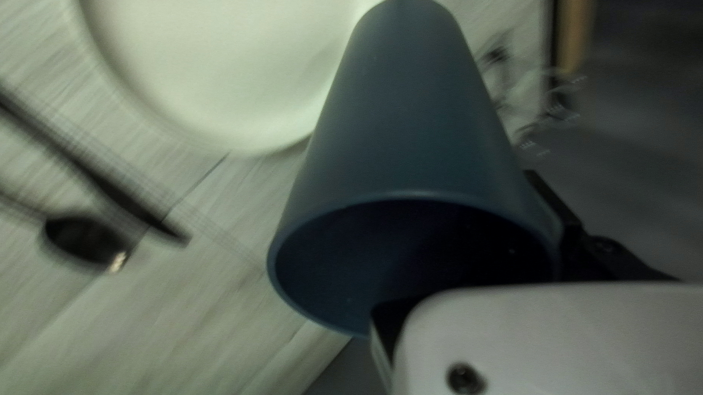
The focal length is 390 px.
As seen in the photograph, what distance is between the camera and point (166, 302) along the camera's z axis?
0.392 metres

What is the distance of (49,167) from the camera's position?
26.6 cm

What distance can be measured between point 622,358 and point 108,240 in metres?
0.341

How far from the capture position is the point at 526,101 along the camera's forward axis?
765 millimetres

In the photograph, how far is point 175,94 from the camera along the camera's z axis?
297 millimetres

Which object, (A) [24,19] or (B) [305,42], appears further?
(B) [305,42]

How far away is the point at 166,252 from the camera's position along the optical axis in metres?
0.363

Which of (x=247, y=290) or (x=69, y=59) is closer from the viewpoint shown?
(x=69, y=59)

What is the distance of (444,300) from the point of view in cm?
8.1

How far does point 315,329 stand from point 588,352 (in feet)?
1.915

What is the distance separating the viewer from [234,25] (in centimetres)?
30.3

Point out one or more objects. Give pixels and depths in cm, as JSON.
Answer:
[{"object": "spoon", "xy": [82, 241], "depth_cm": 29.5}]

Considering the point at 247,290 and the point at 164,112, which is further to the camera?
the point at 247,290

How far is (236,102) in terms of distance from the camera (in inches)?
13.18

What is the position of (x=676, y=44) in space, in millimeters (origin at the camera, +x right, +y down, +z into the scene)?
(649, -298, 777)

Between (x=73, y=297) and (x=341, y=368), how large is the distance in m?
0.323

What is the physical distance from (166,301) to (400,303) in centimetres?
35.2

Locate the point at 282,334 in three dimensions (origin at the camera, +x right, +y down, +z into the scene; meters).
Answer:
(-0.093, 0.198, 0.560)
